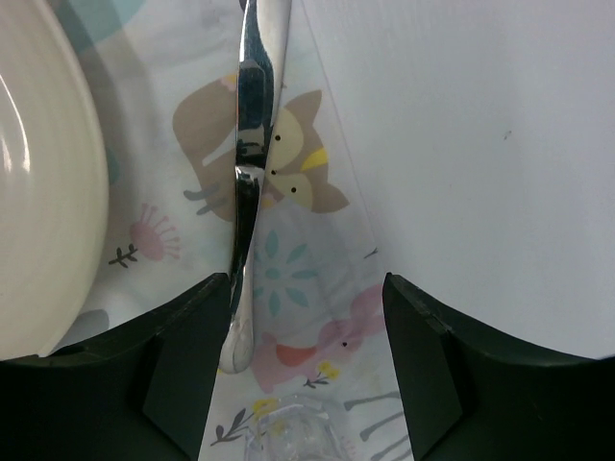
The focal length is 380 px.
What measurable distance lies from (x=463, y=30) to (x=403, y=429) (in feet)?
0.701

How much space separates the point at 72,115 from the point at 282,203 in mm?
83

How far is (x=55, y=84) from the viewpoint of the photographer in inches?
5.00

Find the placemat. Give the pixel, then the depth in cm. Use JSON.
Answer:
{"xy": [317, 289], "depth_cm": 17.8}

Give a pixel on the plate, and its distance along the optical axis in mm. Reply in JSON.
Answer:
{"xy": [38, 192], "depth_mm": 138}

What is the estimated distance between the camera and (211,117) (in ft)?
0.467

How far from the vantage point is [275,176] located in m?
0.156

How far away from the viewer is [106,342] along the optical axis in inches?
3.14

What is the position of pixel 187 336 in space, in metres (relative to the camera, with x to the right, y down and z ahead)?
(-0.031, 0.029, 0.101)

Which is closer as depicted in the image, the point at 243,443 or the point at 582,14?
the point at 582,14

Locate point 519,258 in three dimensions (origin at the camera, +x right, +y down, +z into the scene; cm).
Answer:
(11.4, 1.6, 19.9)

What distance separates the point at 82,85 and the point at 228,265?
8.6 centimetres

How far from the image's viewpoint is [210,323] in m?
0.123

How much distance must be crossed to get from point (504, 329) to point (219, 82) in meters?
0.198

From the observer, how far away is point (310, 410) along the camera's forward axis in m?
0.203

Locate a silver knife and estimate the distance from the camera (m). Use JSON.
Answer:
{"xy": [252, 173], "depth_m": 0.151}

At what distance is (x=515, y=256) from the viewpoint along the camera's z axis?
7.79 inches

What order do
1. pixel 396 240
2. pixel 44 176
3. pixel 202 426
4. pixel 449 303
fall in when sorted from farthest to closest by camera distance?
pixel 449 303, pixel 396 240, pixel 44 176, pixel 202 426

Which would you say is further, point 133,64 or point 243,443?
point 243,443

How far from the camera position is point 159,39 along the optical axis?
0.426 feet
